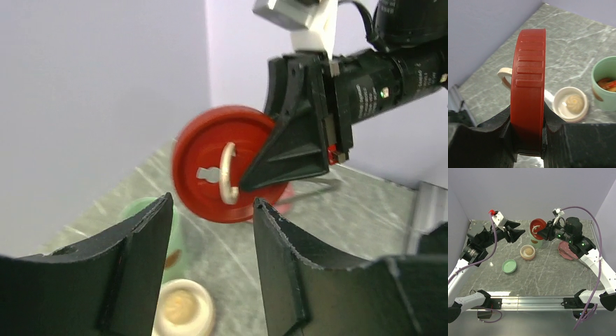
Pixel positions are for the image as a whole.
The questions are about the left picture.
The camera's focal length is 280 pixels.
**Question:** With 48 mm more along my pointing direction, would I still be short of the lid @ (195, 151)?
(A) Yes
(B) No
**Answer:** (A)

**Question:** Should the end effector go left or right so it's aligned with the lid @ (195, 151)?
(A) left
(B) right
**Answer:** (A)

